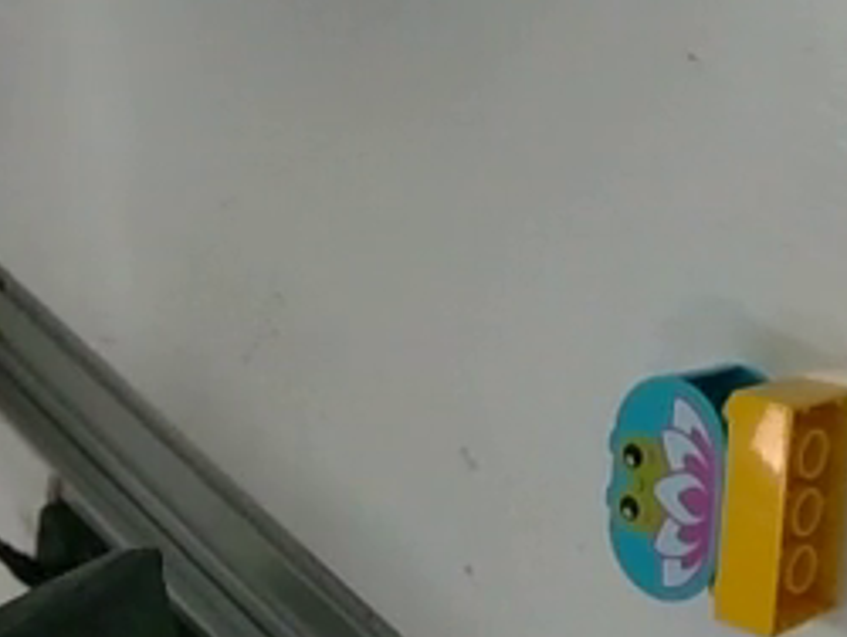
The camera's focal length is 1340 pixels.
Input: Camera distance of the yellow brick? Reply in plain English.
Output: The yellow brick has a depth from the camera of 33.9 cm.
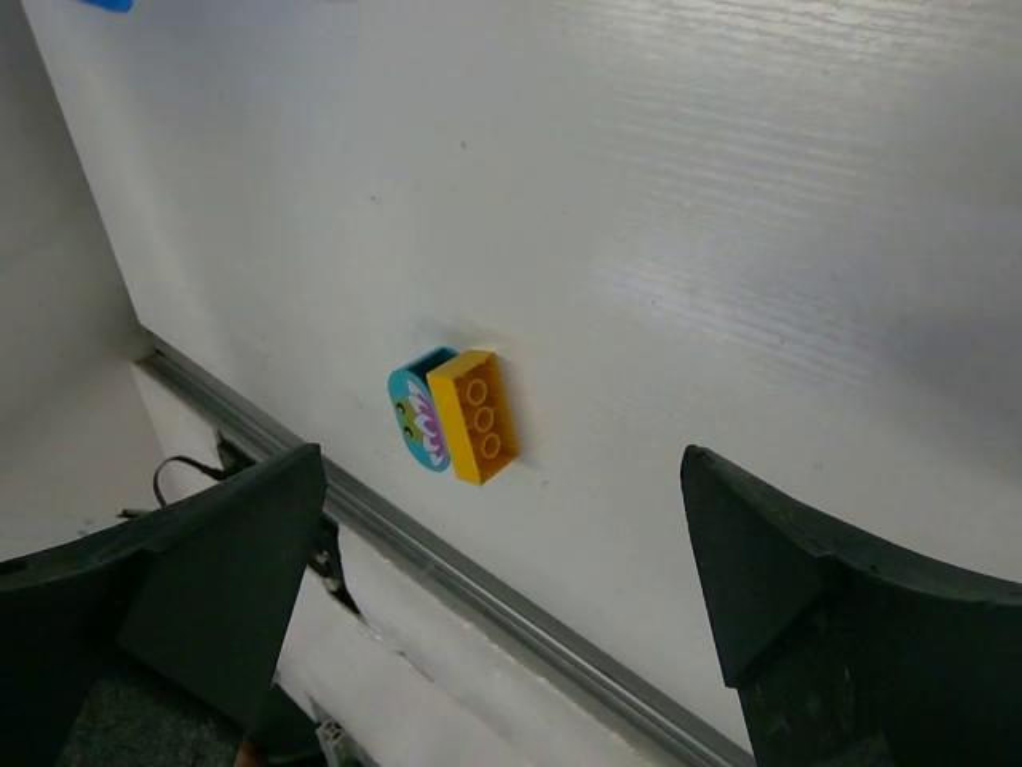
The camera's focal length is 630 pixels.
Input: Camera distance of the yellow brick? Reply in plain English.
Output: The yellow brick has a depth from the camera of 31.5 cm.
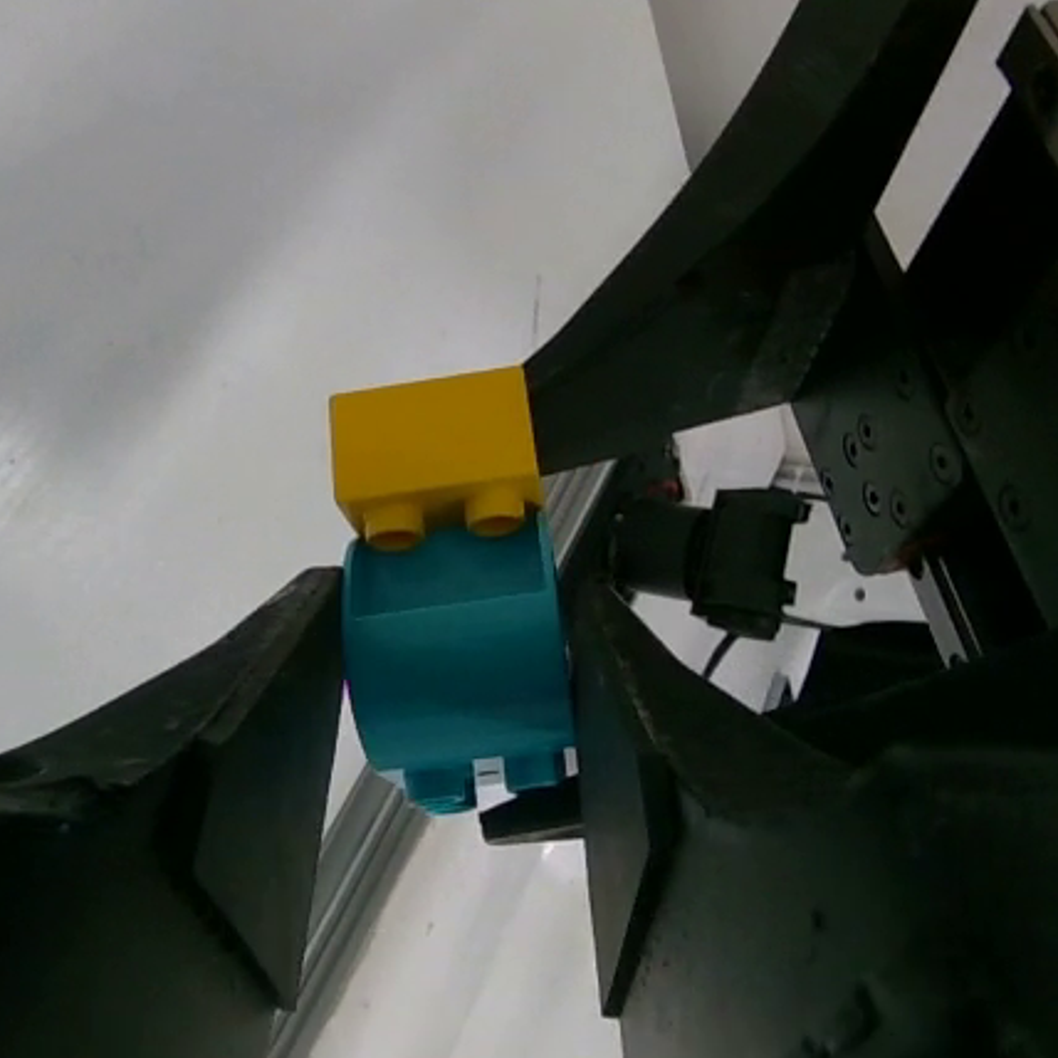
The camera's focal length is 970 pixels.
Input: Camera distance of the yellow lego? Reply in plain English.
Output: The yellow lego has a depth from the camera of 15.1 cm.
